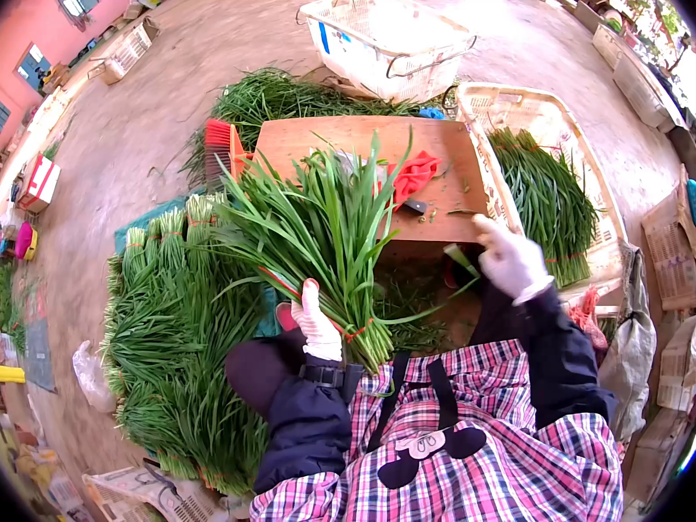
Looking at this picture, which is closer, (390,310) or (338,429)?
(338,429)

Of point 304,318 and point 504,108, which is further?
point 504,108

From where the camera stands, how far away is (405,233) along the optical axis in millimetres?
578

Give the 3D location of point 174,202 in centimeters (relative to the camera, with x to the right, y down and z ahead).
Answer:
(-74.2, -23.8, 94.6)

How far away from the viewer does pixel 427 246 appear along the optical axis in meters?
0.846

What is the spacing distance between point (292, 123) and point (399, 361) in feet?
2.198

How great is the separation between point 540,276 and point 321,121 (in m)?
0.651

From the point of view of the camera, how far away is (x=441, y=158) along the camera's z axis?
1.966ft

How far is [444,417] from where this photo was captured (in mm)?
326

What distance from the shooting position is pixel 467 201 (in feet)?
1.924

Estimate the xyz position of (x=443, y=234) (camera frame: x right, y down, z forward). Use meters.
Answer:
(0.220, -0.058, 0.583)

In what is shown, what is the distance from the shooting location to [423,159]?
1.984 ft

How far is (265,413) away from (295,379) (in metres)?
0.080

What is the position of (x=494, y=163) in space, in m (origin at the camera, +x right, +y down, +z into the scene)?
(0.354, -0.229, 0.538)

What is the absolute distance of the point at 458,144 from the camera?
0.615m

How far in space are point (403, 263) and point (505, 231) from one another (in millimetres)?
521

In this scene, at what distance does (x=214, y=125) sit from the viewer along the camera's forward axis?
838 mm

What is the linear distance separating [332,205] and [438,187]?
1.084ft

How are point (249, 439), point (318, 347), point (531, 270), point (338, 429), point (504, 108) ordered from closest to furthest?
point (531, 270)
point (338, 429)
point (318, 347)
point (249, 439)
point (504, 108)

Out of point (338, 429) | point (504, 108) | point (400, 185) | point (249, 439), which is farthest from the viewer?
point (504, 108)

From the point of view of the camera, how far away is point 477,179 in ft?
1.954

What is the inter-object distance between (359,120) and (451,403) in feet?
2.269

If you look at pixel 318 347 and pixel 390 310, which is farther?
pixel 390 310
